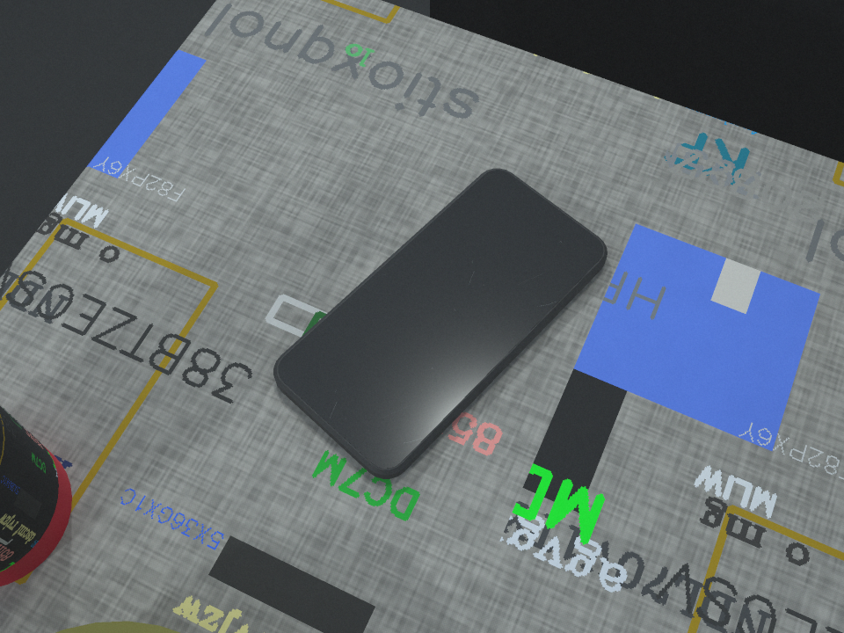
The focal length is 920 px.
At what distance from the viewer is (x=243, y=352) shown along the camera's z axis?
0.377 m

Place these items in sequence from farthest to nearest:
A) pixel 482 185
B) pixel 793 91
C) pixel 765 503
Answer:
1. pixel 793 91
2. pixel 482 185
3. pixel 765 503

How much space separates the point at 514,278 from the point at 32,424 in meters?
0.201

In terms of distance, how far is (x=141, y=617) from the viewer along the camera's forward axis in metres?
0.329

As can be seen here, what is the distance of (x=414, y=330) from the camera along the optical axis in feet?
1.224

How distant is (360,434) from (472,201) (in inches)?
4.57

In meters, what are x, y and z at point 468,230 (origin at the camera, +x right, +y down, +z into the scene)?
(0.020, -0.037, 0.395)

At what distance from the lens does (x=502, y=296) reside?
0.380m

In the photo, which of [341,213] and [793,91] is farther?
[793,91]

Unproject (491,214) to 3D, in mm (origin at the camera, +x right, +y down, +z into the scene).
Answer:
(30, -44, 399)

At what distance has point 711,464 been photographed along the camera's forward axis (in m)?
0.357

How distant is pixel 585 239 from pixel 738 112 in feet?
1.468

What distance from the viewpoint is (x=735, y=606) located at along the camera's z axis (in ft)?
1.091

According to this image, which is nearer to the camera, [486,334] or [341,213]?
[486,334]

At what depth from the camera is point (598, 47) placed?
780mm

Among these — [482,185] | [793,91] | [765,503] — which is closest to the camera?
[765,503]

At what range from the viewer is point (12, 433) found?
0.984 ft

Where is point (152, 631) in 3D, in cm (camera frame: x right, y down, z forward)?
(-8.2, 9.6, 28.1)

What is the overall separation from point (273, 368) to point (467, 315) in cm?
8.1

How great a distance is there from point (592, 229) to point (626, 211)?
19 mm

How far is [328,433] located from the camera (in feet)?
1.174

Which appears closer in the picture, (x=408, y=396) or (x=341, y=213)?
(x=408, y=396)

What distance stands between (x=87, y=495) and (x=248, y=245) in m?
0.122
